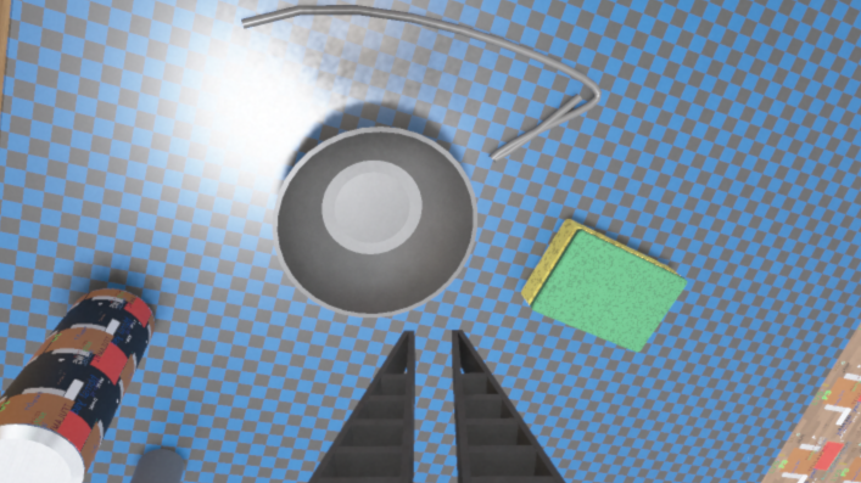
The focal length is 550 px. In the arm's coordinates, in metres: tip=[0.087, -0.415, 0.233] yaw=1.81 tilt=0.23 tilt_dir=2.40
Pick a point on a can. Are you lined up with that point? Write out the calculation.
Can: at (59, 402)
Where the gripper would land: (364, 147)
Offset right in the picture ≈ -0.161 m
Offset up in the picture ≈ -0.089 m
Picture right, in the arm's axes = (cos(yaw), sin(yaw)) = (cos(1.81), sin(1.81)) = (-0.237, 0.972)
Picture up, in the arm's axes = (-sin(yaw), cos(yaw)) = (-0.972, -0.237)
Move = offset right × picture right + offset up × picture up = -0.161 × (-0.237, 0.972) + (-0.089) × (-0.972, -0.237) = (0.125, -0.135) m
Goal = tip + move = (0.087, -0.415) + (0.125, -0.135) = (0.212, -0.550) m
Distance to move = √(0.125² + (-0.135)²) = 0.184 m
Lined up (within 0.02 m)? 0.184 ≥ 0.02, so no
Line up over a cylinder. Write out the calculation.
Cylinder: at (156, 475)
Where the gripper would land: (364, 147)
Offset right in the picture ≈ -0.163 m
Offset up in the picture ≈ -0.227 m
Picture right, in the arm's axes = (cos(yaw), sin(yaw)) = (cos(1.81), sin(1.81)) = (-0.237, 0.972)
Picture up, in the arm's axes = (-sin(yaw), cos(yaw)) = (-0.972, -0.237)
Move = offset right × picture right + offset up × picture up = -0.163 × (-0.237, 0.972) + (-0.227) × (-0.972, -0.237) = (0.259, -0.105) m
Goal = tip + move = (0.087, -0.415) + (0.259, -0.105) = (0.346, -0.520) m
Distance to move = √(0.259² + (-0.105)²) = 0.279 m
Lined up to begin with (within 0.02 m)? 0.279 ≥ 0.02, so no
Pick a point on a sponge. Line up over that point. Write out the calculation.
Sponge: at (602, 286)
Where the gripper would land: (364, 147)
Offset right in the picture ≈ 0.169 m
Offset up in the picture ≈ -0.115 m
Picture right, in the arm's axes = (cos(yaw), sin(yaw)) = (cos(1.81), sin(1.81)) = (-0.237, 0.972)
Picture up, in the arm's axes = (-sin(yaw), cos(yaw)) = (-0.972, -0.237)
Move = offset right × picture right + offset up × picture up = 0.169 × (-0.237, 0.972) + (-0.115) × (-0.972, -0.237) = (0.072, 0.192) m
Goal = tip + move = (0.087, -0.415) + (0.072, 0.192) = (0.159, -0.223) m
Distance to move = √(0.072² + 0.192²) = 0.205 m
Lined up to begin with (within 0.02 m)? 0.205 ≥ 0.02, so no
